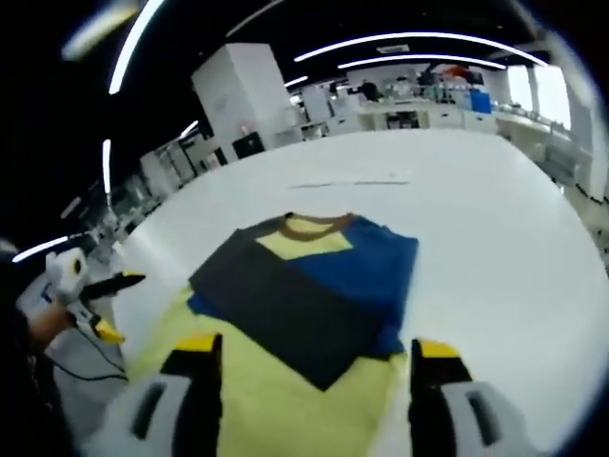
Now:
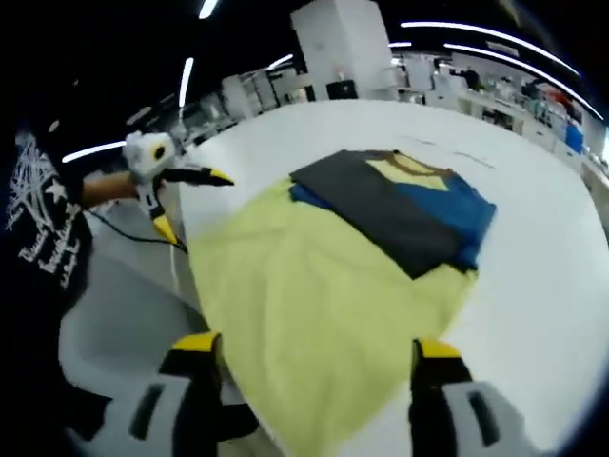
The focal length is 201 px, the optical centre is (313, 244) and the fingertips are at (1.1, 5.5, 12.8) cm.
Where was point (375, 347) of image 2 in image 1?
out of view
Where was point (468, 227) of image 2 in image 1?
[384, 290]
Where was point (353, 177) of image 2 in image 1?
[244, 270]
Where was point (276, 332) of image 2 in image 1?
out of view
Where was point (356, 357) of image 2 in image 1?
out of view
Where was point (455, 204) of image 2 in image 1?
[362, 263]
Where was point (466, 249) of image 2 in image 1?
[385, 330]
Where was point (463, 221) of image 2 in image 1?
[377, 284]
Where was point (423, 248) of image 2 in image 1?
[331, 349]
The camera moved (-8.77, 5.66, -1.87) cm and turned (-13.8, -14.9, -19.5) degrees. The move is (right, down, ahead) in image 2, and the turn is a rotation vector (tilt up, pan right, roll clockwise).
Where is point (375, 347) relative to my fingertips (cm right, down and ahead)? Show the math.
Same point in image 1: out of view, so can't triangulate
Depth ~ 14.8 cm
Right of the camera ~ 5.3 cm
Down from the camera ~ 8.6 cm
From the fingertips = (right, down, depth) - fingertips = (5.3, 8.6, 14.8) - (1.1, 5.5, 12.8) = (4.2, 3.1, 2.0) cm
Would closing now pinch that exact spot? no
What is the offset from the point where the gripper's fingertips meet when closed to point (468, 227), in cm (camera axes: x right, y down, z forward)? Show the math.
Same point in image 1: (384, 290)
Lens distortion: too large to triangulate
Depth ~ 19.3 cm
Right of the camera ~ 19.2 cm
Down from the camera ~ -2.2 cm
From the fingertips = (right, down, depth) - fingertips = (19.2, -2.2, 19.3) - (1.1, 5.5, 12.8) = (18.1, -7.7, 6.5) cm
Would closing now pinch that exact spot? no
